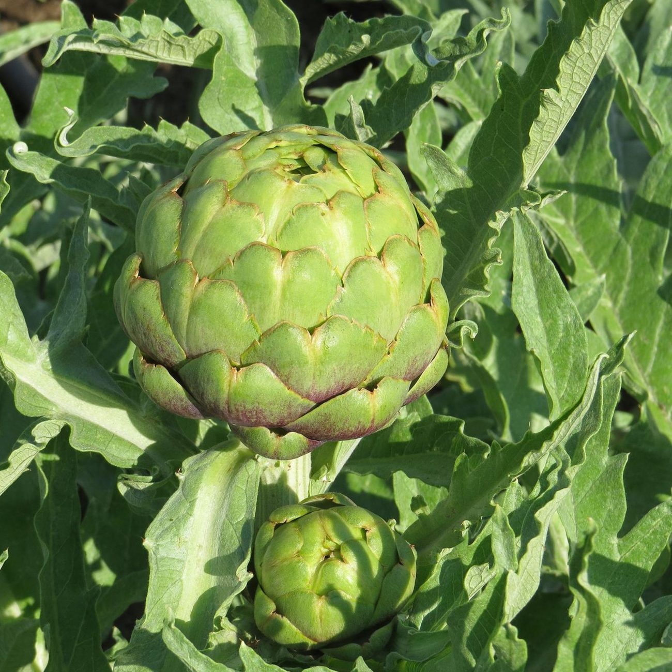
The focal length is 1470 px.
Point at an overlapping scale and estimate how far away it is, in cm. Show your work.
Position in the image: (284, 284)
Opposite edges: (220, 269), (333, 296)
Size in pixels = √((333 - 220)² + (296 - 269)²) = 116 px
True size ≈ 3.7 cm
Depth = focal length × true size / size in pixels = 1470 × 3.7 / 116 = 46.9 cm
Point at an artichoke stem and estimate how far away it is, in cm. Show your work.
Position in the image: (282, 484)
Opposite edges: (255, 526), (309, 453)
Size in pixels = √((309 - 255)² + (526 - 453)²) = 91 px
True size ≈ 3.5 cm
Depth = focal length × true size / size in pixels = 1470 × 3.5 / 91 = 56.5 cm
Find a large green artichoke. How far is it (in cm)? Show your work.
Position in the image: (287, 289)
Opposite edges: (136, 233), (445, 349)
Size in pixels = √((445 - 136)² + (349 - 233)²) = 330 px
True size ≈ 10.8 cm
Depth = focal length × true size / size in pixels = 1470 × 10.8 / 330 = 48.1 cm
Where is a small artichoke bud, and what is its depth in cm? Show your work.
Position in the image: (329, 574)
Opposite edges: (255, 595), (414, 550)
Size in pixels = √((414 - 255)² + (595 - 550)²) = 165 px
True size ≈ 5.7 cm
Depth = focal length × true size / size in pixels = 1470 × 5.7 / 165 = 50.8 cm
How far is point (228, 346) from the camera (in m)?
0.48
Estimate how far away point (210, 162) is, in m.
0.50
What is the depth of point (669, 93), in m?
0.74
